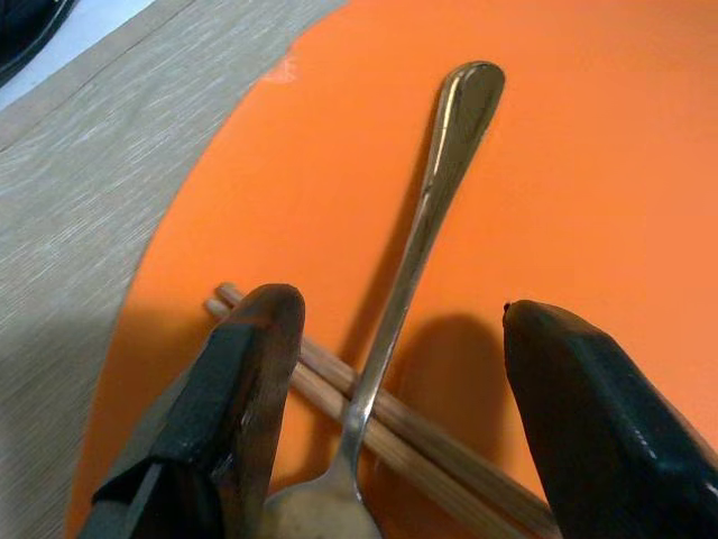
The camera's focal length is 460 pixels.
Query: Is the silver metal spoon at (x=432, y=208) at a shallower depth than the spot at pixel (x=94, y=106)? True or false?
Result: True
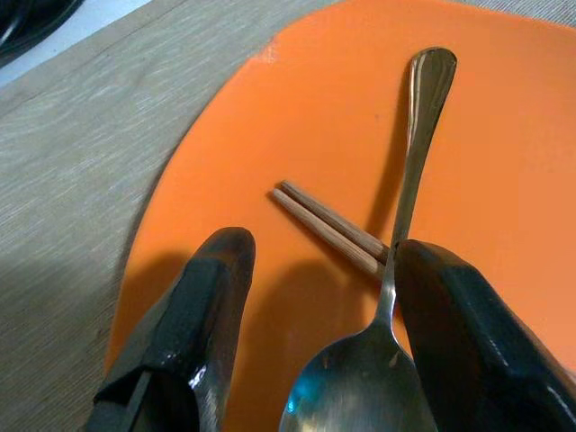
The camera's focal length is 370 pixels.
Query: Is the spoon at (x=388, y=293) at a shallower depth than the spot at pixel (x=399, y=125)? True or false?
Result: True
